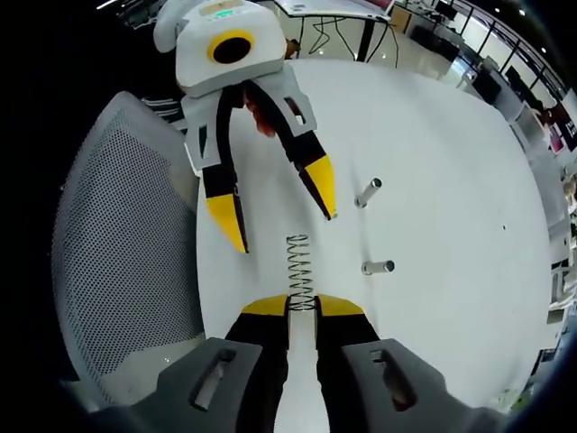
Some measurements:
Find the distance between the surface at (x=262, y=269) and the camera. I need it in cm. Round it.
It's 21 centimetres away.
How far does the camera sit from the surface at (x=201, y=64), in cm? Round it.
8 centimetres, roughly.
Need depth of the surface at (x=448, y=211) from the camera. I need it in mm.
Its depth is about 234 millimetres.
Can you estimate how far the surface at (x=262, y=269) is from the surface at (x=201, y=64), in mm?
Close to 204 millimetres.
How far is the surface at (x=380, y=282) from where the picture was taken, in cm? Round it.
The depth is 20 centimetres.
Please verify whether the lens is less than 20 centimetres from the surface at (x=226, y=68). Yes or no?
Yes
